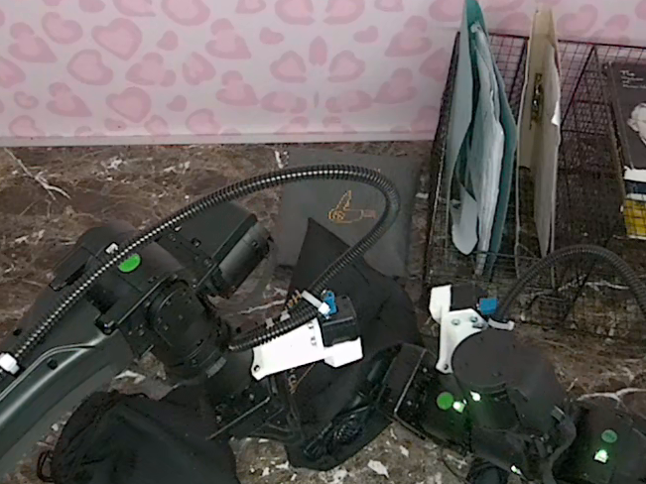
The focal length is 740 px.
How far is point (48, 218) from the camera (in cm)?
114.1
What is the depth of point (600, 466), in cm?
54.2
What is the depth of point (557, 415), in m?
0.559
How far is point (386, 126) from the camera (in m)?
1.264
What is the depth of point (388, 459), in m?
0.895
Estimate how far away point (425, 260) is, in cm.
106.7
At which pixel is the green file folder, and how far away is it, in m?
(484, 193), 0.919 m
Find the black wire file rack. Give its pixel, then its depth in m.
(621, 165), 0.894 m
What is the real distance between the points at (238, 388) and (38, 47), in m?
0.749
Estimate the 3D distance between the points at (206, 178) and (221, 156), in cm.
4.9
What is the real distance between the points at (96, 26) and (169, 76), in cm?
13.5
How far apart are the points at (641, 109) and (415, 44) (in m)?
0.337
